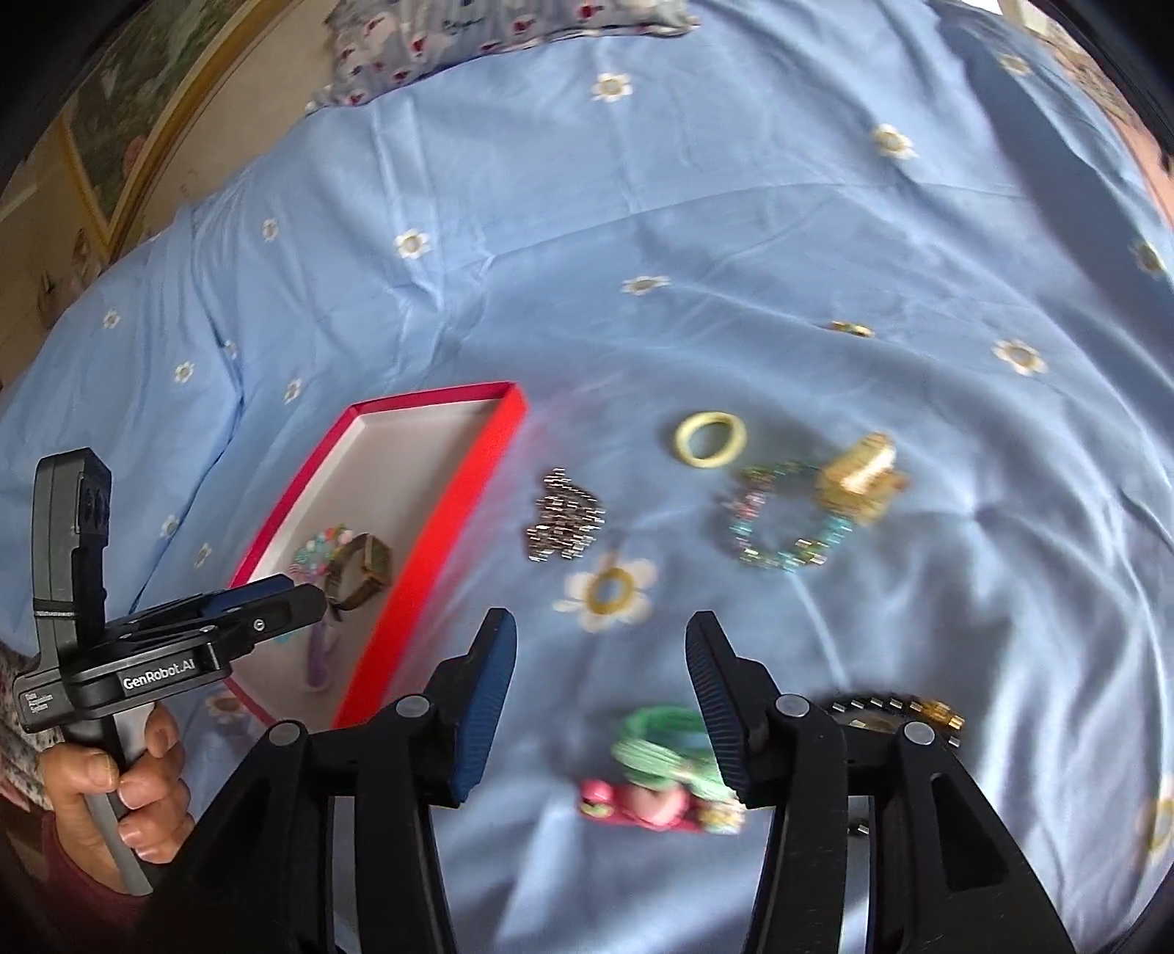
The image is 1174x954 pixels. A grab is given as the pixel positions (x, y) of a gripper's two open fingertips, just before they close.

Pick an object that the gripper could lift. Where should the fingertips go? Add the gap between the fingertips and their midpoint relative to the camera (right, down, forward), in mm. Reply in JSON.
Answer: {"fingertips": [[799, 476], [922, 500]], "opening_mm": 62, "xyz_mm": [123, -7, 184]}

